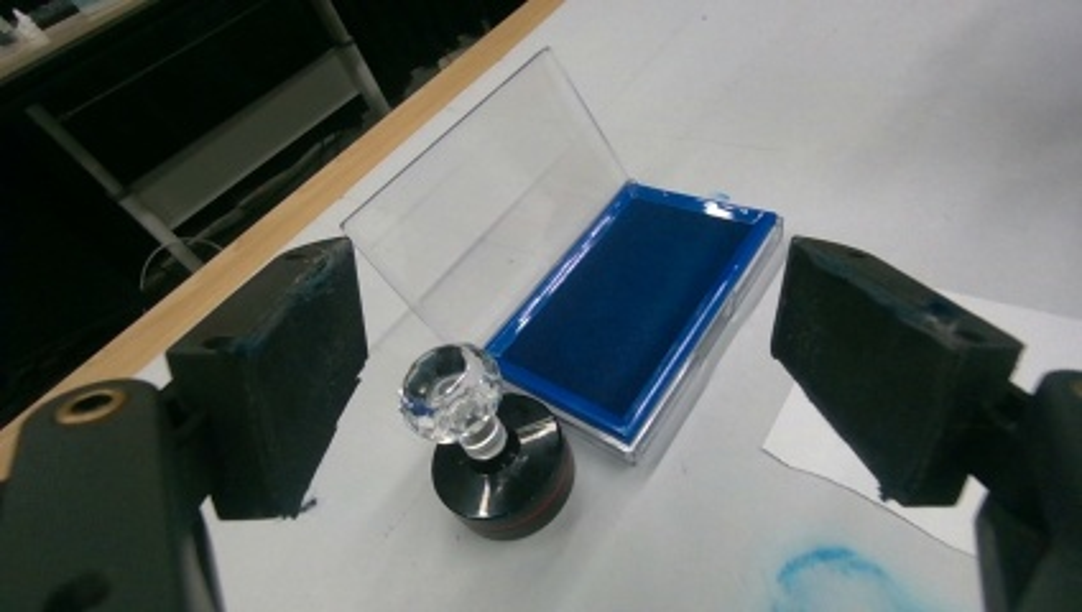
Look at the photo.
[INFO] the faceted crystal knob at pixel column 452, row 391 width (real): 31 millimeters.
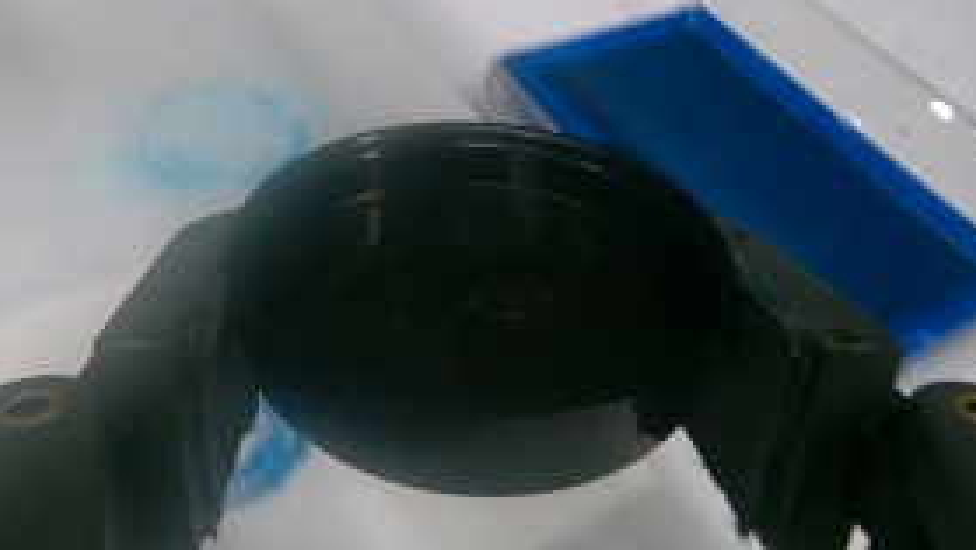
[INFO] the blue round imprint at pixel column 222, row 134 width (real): 48 millimeters.
